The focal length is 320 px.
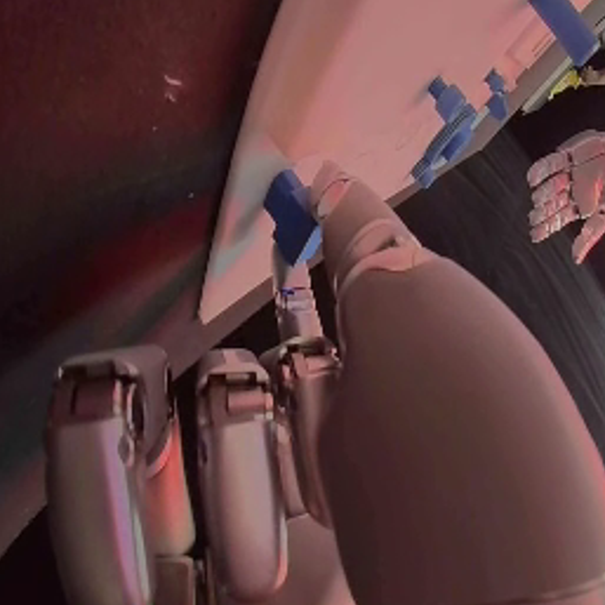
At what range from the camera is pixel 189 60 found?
0.064 meters

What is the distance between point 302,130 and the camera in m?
0.098

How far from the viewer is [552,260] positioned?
1466 millimetres

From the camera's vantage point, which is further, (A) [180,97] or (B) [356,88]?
(B) [356,88]

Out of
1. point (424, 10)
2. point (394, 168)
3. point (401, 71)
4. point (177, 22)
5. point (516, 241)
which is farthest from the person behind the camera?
point (516, 241)

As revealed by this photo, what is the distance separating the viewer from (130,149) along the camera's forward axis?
0.232 feet

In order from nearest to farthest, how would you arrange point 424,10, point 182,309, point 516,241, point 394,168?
point 424,10 < point 182,309 < point 394,168 < point 516,241

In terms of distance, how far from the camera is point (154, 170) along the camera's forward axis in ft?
0.270

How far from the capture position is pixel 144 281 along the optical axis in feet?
0.383

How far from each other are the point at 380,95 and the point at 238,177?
0.190ft

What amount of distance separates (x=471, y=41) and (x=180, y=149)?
13.1 centimetres

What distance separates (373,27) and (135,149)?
65 millimetres

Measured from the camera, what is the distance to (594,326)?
4.777 feet

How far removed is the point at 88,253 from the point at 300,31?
7.4 cm

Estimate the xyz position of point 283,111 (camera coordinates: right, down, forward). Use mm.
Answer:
(-7, -46, 91)

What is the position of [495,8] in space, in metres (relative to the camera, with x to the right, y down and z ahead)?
(0.076, -0.103, 0.097)

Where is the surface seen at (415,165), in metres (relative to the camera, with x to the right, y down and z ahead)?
(0.104, -0.106, 0.279)

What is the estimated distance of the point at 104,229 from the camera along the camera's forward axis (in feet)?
0.270

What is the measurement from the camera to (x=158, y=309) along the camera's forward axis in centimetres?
14.1

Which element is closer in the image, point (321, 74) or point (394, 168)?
point (321, 74)

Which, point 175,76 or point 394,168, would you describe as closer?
point 175,76

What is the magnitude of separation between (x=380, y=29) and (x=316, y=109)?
0.027 metres

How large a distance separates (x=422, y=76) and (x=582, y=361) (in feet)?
5.826
